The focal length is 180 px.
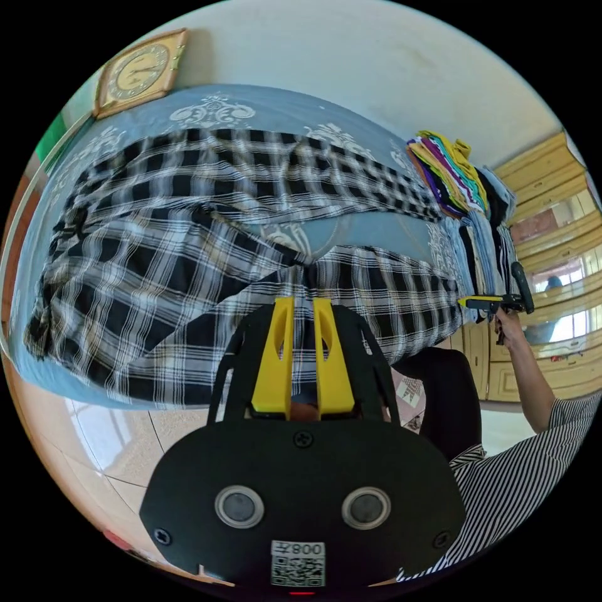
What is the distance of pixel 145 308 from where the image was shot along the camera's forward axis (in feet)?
0.533

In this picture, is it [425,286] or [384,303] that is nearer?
[384,303]

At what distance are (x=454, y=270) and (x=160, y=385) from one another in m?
0.769

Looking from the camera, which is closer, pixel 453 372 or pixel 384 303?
pixel 384 303

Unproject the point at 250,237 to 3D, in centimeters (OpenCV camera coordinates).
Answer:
(-7.2, -9.4, 22.6)

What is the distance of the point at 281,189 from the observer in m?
0.260

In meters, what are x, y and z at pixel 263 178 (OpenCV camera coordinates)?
(-0.069, -0.223, 0.256)

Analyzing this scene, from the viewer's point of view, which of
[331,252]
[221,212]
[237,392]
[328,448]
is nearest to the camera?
[328,448]

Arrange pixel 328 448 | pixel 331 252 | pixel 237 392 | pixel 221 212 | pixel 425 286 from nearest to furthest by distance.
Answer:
1. pixel 328 448
2. pixel 237 392
3. pixel 221 212
4. pixel 331 252
5. pixel 425 286

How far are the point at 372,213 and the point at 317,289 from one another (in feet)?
0.782

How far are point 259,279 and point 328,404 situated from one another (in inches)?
7.37

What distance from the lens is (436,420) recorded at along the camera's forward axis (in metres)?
0.336

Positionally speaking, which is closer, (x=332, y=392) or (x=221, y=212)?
(x=332, y=392)

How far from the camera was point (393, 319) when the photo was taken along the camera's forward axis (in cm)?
28.9

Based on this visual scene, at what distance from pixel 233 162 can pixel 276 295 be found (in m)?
0.262

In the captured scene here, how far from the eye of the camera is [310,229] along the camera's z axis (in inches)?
10.73

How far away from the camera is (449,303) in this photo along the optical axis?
39.3 cm

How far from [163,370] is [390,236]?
46.6 centimetres

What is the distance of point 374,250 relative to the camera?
1.015ft

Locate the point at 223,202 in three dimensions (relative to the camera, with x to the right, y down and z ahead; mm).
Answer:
(-117, -153, 219)

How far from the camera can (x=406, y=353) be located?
30.6cm

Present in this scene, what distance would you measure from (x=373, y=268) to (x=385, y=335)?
0.397ft

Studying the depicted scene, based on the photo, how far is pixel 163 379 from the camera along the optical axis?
155 millimetres
